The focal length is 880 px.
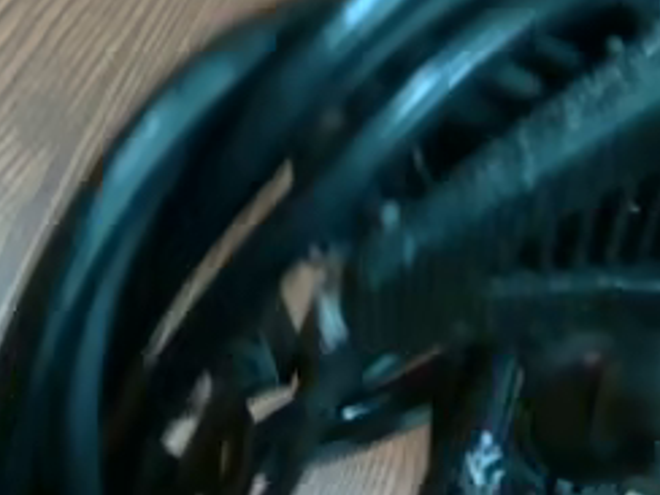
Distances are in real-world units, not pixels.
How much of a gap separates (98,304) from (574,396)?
380 millimetres

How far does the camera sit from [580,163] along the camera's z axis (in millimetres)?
87

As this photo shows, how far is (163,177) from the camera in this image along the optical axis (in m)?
0.068

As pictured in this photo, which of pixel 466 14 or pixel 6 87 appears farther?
pixel 6 87

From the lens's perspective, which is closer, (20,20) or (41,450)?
(41,450)

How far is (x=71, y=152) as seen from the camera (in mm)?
483

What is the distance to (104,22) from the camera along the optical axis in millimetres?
515

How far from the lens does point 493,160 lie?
0.283ft

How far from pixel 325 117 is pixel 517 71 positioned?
24 mm

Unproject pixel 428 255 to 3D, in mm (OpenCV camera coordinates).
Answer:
(10, 1, 88)

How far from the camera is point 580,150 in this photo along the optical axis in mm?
86

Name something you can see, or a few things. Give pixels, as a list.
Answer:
- cables (144,301)

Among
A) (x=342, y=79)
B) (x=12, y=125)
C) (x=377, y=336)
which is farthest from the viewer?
(x=12, y=125)

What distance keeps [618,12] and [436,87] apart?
0.024 meters

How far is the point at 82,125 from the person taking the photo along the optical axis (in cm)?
49.0

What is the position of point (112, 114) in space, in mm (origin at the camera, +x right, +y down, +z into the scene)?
(-126, -77, 499)

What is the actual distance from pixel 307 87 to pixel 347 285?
2.7cm

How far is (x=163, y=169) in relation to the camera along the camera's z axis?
0.223 ft
